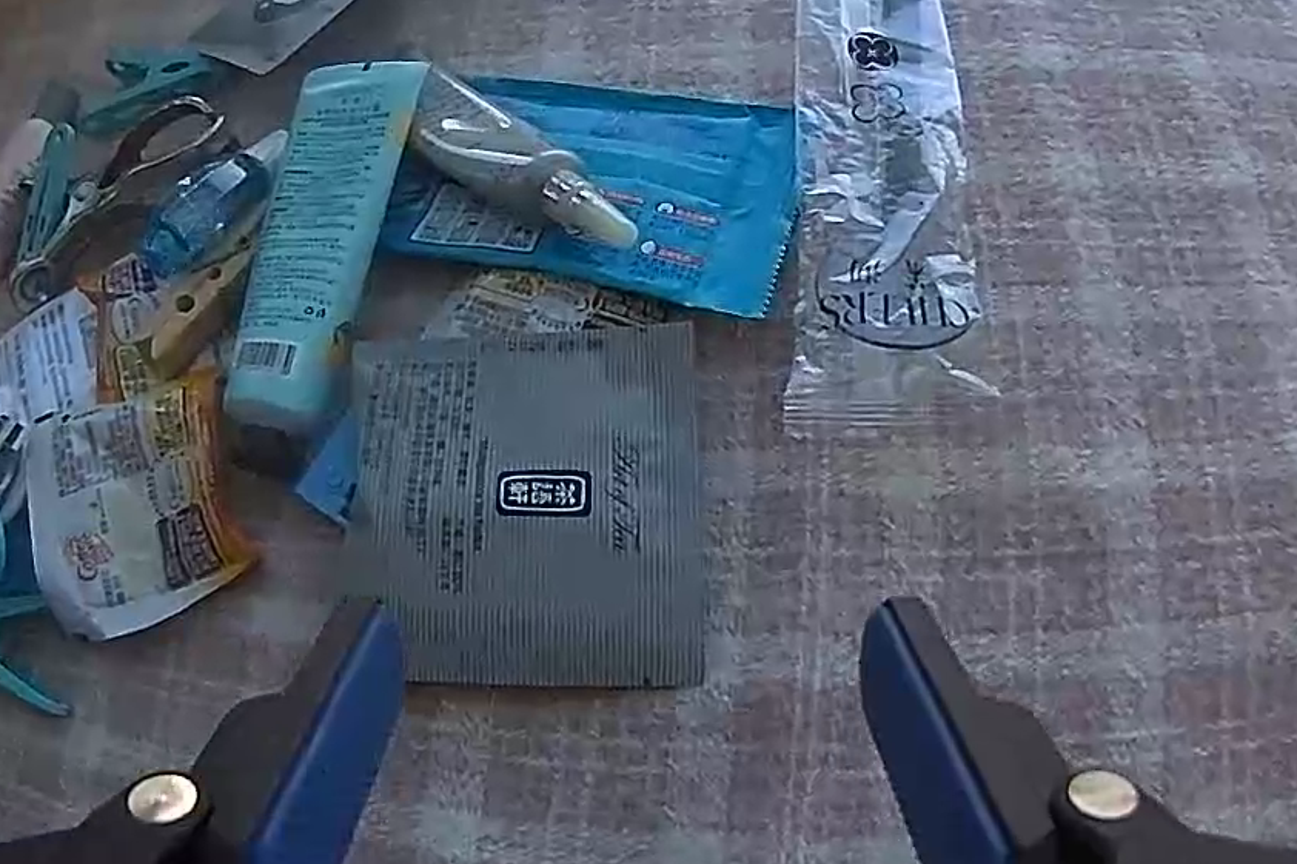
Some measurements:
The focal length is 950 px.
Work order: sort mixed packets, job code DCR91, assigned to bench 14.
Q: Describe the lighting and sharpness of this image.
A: Dim, cool light; somewhat soft and grainy
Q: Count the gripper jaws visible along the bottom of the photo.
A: Two jaws
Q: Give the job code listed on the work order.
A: The job code is DCR91.
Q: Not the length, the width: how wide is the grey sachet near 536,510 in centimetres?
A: 7.2
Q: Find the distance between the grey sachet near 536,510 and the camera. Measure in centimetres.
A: 18.6
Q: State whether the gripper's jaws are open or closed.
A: Open
